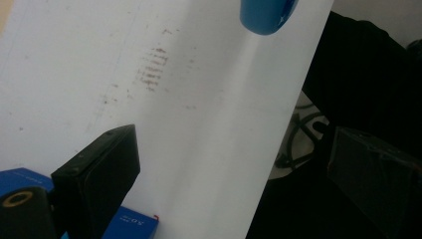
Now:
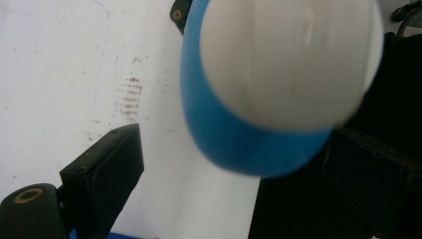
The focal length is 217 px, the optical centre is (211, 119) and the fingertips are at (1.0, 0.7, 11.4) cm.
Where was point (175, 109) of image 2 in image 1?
[197, 86]
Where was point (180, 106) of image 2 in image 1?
[203, 84]
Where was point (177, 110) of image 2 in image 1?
[200, 87]
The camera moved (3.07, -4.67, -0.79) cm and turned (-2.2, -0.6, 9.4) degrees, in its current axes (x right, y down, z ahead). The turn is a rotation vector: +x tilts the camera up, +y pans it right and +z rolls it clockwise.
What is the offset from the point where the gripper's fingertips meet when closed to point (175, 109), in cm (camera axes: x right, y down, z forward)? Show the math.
Match in image 1: (197, 86)
Lens distortion: small
Without the rotation = (197, 86) rotated by (2.2, 0.6, -9.4) degrees = (193, 80)
Disparity in y = 80 − 109 = -29 px
Pixels from centre = 80 − 119 = -39 px
Depth = (focal length × move down − pixels from centre × move ahead) ÷ disparity = (217 × (-4.67) − (-39) × (-0.79)) ÷ (-29) = (-1013.39 − 30.81) ÷ (-29) = -1044.2 ÷ (-29) = 36.0 cm
Right of the camera ≈ -5.9 cm
Down from the camera ≈ -1.8 cm
Offset = (right, down, depth) − fingertips = (-5.9, -1.8, 36.0) − (1.0, 0.7, 11.4) = (-6.9, -2.5, 24.6) cm
Is that point where the fingertips would close? no
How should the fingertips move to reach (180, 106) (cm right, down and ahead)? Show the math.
Match in image 1: (203, 84)
Lens distortion: small
Without the rotation = (203, 84) rotated by (2.2, 0.6, -9.4) degrees = (199, 77)
Disparity in y = 77 − 106 = -29 px
Pixels from centre = 77 − 119 = -42 px
Depth = (focal length × move down − pixels from centre × move ahead) ÷ disparity = (217 × (-4.67) − (-42) × (-0.79)) ÷ (-29) = (-1013.39 − 33.18) ÷ (-29) = -1046.57 ÷ (-29) = 36.1 cm
Right of the camera ≈ -5.1 cm
Down from the camera ≈ -2.3 cm
Offset = (right, down, depth) − fingertips = (-5.1, -2.3, 36.1) − (1.0, 0.7, 11.4) = (-6.1, -3.0, 24.7) cm
Is that point where the fingertips would close? no
